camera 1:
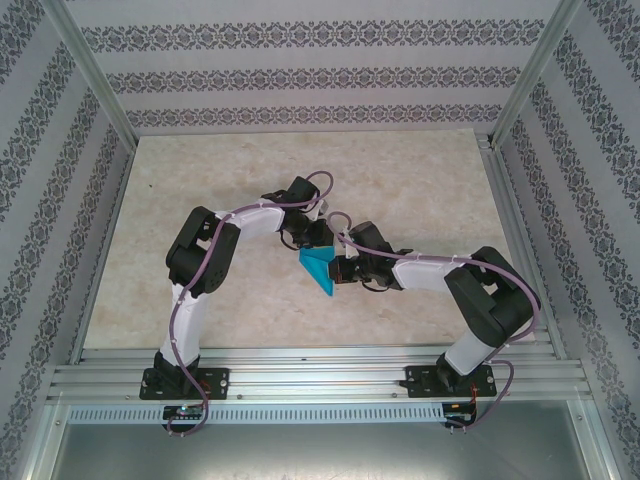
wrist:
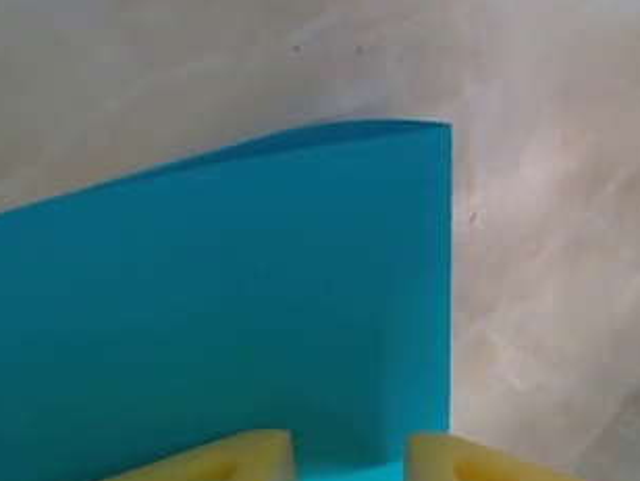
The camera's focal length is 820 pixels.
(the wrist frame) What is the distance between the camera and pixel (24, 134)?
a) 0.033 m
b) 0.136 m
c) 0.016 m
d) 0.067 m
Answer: d
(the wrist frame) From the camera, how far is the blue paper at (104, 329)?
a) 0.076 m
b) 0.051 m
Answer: a
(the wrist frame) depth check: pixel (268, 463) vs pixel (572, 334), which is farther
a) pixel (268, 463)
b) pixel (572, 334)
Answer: b
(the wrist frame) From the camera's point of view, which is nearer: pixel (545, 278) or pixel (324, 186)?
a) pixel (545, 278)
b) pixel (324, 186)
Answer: b
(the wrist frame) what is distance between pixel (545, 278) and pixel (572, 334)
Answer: 0.013 m
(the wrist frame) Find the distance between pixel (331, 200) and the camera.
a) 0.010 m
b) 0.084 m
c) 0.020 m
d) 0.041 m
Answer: b
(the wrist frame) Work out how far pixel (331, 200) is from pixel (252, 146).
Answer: 0.011 m
